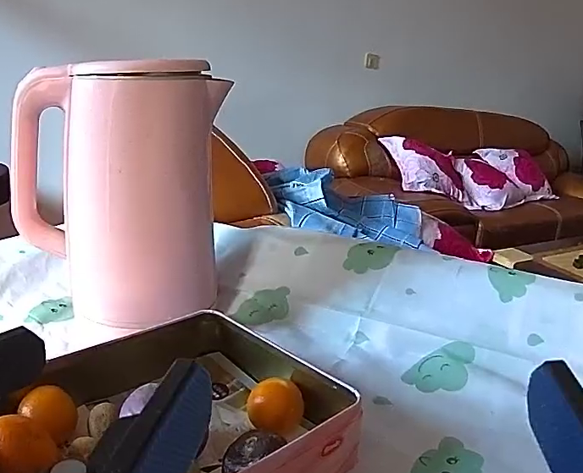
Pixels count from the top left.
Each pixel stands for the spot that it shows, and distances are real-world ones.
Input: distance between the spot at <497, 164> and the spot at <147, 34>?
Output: 2067 mm
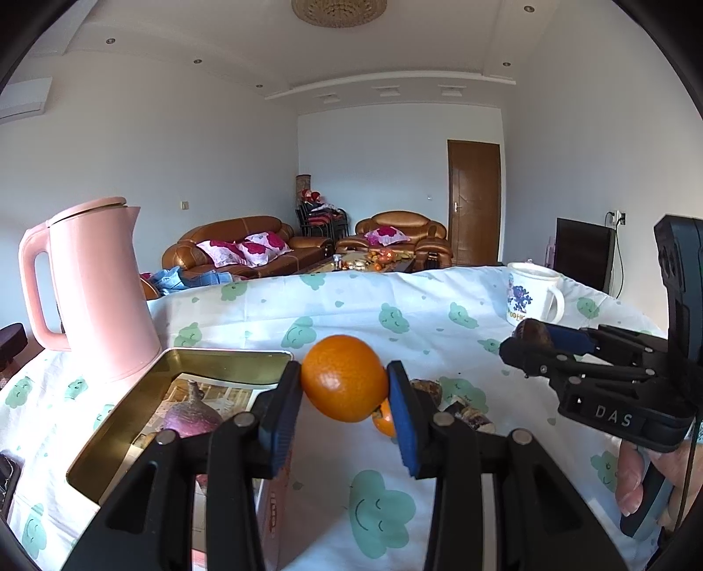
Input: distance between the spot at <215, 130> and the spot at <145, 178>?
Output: 1186 mm
